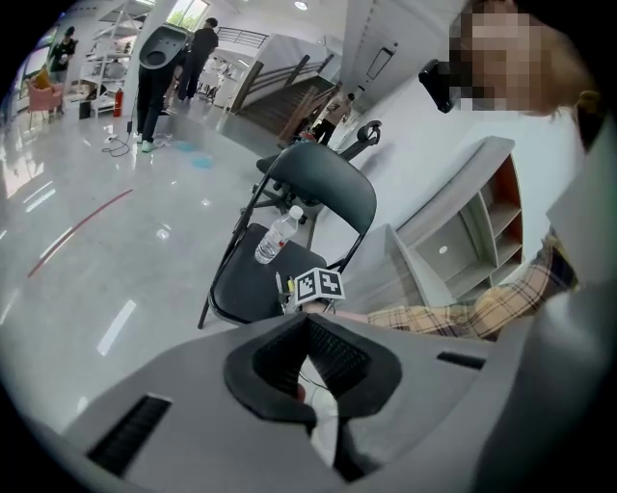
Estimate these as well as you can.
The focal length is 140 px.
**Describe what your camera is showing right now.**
A fisheye view past a gripper shows a black folding chair in a bright room with a shiny floor, a person in a plaid sleeve close by on the right, and other people, shelves and stairs in the background.

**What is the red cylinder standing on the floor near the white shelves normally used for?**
It is a fire extinguisher, normally used for putting out small fires.

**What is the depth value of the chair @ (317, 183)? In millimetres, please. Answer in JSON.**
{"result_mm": 480}

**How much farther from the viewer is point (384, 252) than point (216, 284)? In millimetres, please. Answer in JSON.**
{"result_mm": 197}

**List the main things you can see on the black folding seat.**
A plastic bottle, a cube with black-and-white markers, and some pen-like items.

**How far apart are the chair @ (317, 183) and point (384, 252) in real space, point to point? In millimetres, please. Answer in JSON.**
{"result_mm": 370}

